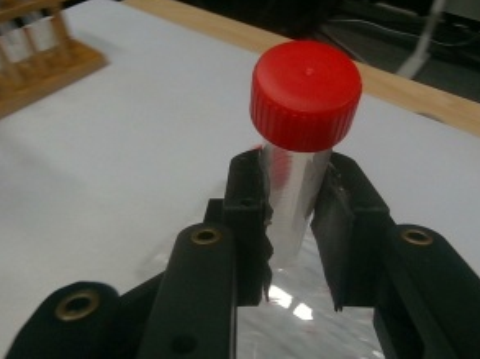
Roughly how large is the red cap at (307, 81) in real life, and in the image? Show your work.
Real size ≈ 1.7 cm
Edges: (302, 151), (310, 42)
Apparent size = √((310 - 302)² + (151 - 42)²) = 109 px
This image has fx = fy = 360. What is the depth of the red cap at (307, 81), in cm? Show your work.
Distance = focal length × real size / apparent size = 360 × 1.7 / 109 = 5.6 cm
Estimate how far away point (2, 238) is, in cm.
27.5
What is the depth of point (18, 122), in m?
0.370
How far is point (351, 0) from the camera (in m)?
2.082
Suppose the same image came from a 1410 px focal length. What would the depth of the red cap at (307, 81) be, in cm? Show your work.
Distance = focal length × real size / apparent size = 1410 × 1.7 / 109 = 22.0 cm
